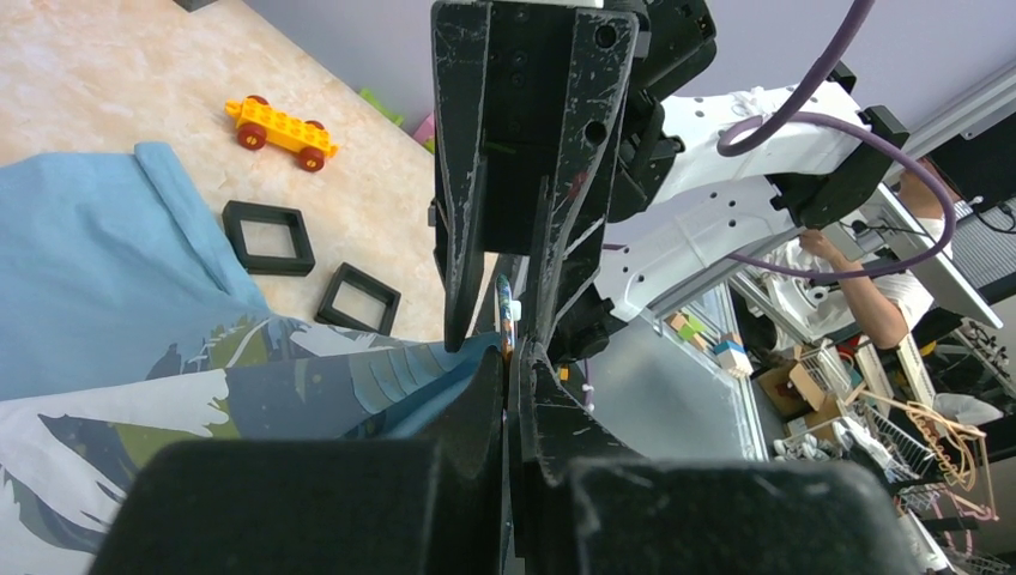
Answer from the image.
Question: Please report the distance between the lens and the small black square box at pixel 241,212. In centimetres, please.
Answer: About 49.0 centimetres.

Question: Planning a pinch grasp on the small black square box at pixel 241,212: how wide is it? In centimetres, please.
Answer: Around 7.2 centimetres across.

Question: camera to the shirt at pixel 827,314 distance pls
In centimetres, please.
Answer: The camera is 140.8 centimetres from the shirt at pixel 827,314.

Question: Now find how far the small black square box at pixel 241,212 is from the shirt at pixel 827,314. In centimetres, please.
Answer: Looks like 145.0 centimetres.

